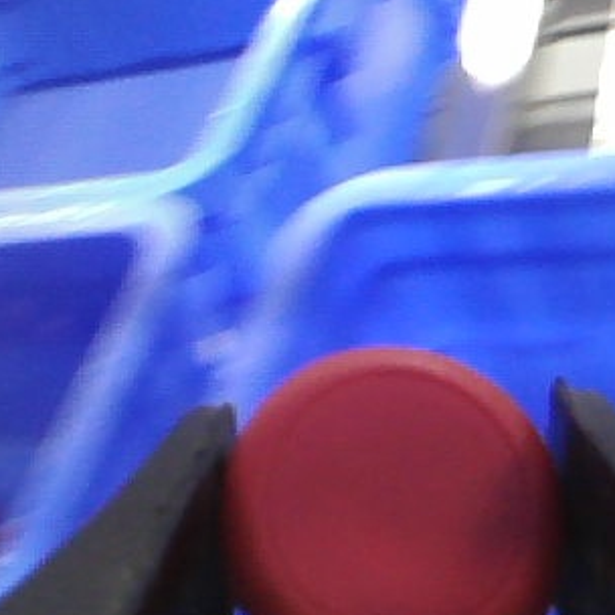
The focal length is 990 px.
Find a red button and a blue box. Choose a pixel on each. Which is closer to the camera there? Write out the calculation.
Red button: at (391, 508), depth ≈ 10.3 cm
Blue box: at (211, 21), depth ≈ 73.2 cm
Comparison: 10.3 < 73.2
Answer: red button
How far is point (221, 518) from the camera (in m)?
0.10
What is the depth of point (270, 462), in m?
0.10
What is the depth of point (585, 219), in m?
0.31
